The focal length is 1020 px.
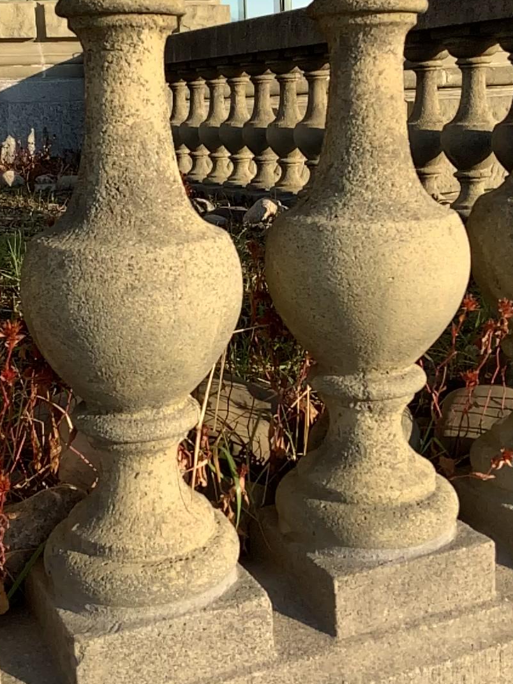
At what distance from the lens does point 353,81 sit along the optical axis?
0.96m

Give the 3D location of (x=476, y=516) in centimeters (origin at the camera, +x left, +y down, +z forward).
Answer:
(-25, 19, 117)

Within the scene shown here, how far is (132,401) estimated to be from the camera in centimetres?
90

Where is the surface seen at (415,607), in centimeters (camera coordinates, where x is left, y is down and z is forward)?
(-15, 26, 104)

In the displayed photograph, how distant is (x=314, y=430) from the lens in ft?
3.63

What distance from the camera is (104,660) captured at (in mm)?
902

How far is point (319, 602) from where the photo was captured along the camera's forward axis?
105cm

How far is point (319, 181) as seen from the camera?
0.99 m

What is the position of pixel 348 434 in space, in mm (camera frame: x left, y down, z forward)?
(-93, 94, 1055)

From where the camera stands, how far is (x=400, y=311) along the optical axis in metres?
0.97

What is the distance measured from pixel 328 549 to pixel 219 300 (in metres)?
0.30

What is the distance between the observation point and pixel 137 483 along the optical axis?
0.95 meters

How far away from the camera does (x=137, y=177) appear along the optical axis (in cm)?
86
